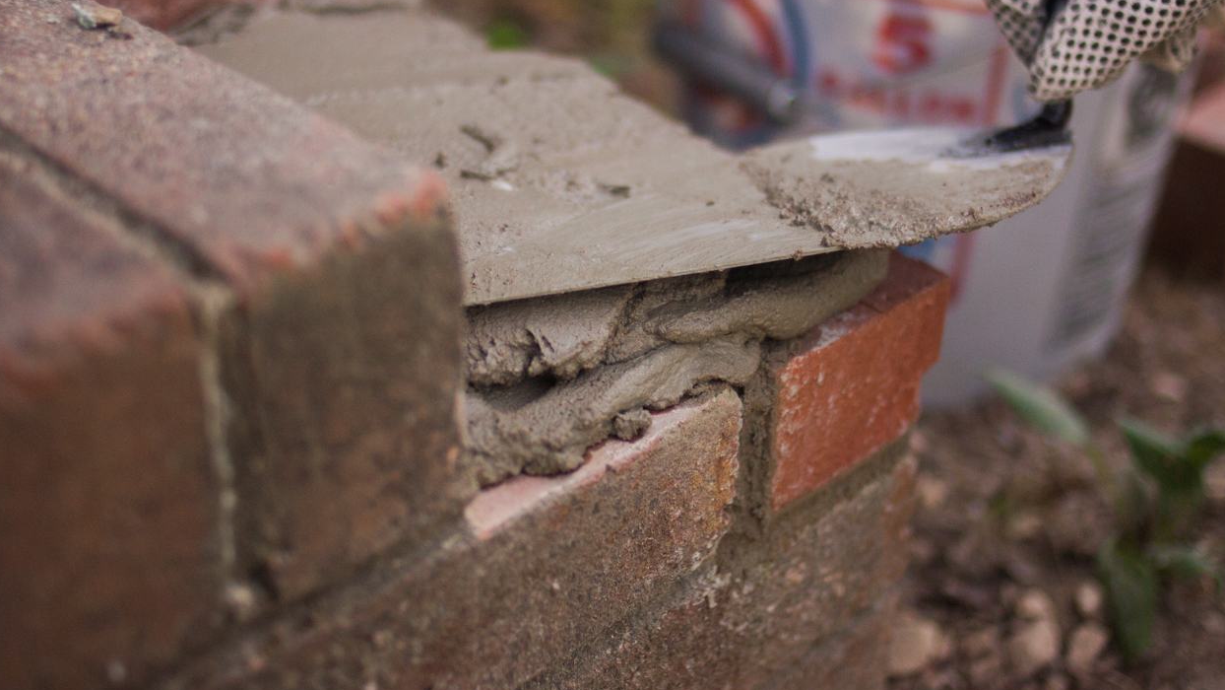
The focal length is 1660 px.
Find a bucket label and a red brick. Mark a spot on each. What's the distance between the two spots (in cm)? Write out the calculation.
Bucket label: at (834, 25), depth ≈ 94.0 cm
Red brick: at (855, 380), depth ≈ 66.5 cm
Difference across the image ≈ 17.6 cm
Depth difference = 94.0 - 66.5 = 27.5 cm
Straight-line distance = √(difference across the image² + depth difference²) = √(17.6² + 27.5²) = 32.6 cm
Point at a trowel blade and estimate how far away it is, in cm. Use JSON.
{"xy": [905, 180], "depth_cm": 65.8}
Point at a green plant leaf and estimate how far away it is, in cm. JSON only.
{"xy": [1129, 596], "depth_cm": 85.2}
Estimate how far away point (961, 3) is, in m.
0.90
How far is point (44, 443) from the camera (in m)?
0.46
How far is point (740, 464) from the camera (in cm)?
64.5
